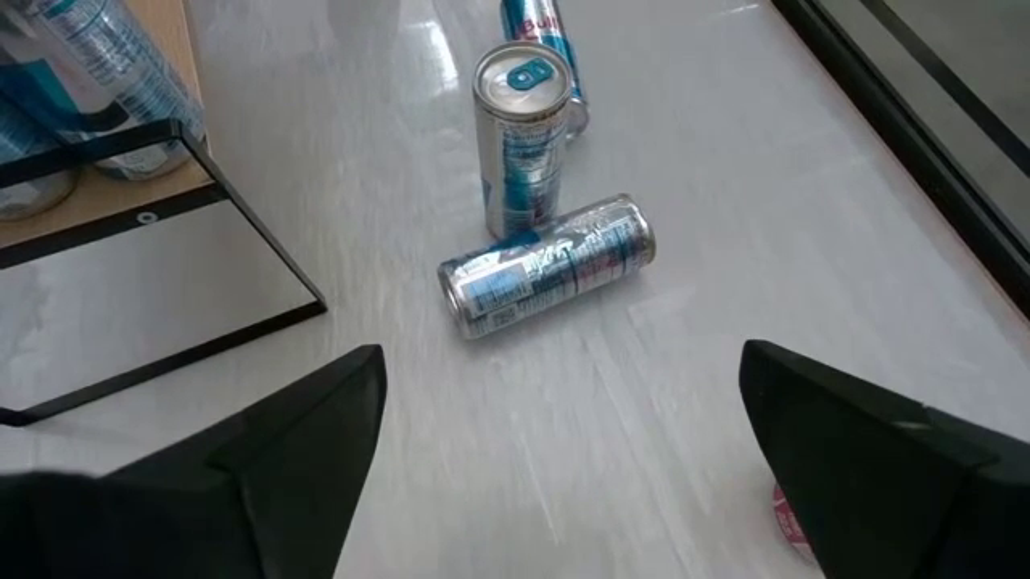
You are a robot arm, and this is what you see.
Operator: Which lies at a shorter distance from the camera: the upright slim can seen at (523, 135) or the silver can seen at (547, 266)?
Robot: the upright slim can
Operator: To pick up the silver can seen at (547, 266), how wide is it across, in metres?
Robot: approximately 0.047 m
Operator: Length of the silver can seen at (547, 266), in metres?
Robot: approximately 0.135 m
